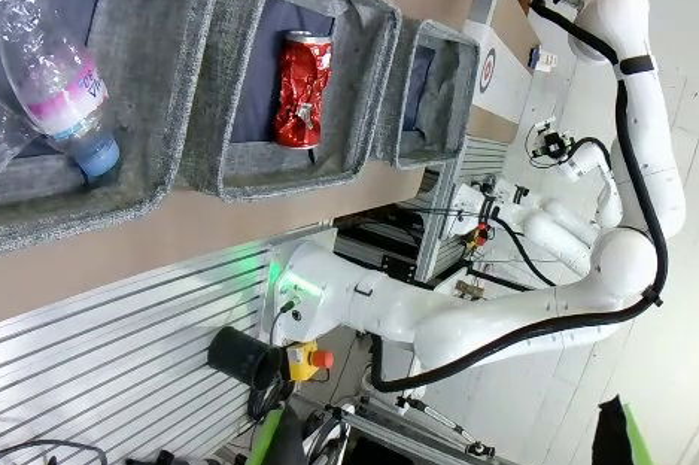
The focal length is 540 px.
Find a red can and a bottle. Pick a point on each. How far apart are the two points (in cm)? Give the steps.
Red can: pixel (309, 52), depth ≈ 51.9 cm
Bottle: pixel (60, 90), depth ≈ 26.1 cm
Gap across the image ≈ 15.8 cm
Depth gap = 51.9 − 26.1 = 25.8 cm
Distance = √(gap across the image² + depth gap²) = √(15.8² + 25.8²) = 30.3 cm
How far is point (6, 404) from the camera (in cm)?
47.5
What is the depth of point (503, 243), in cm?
279.3
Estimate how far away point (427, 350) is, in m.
0.934
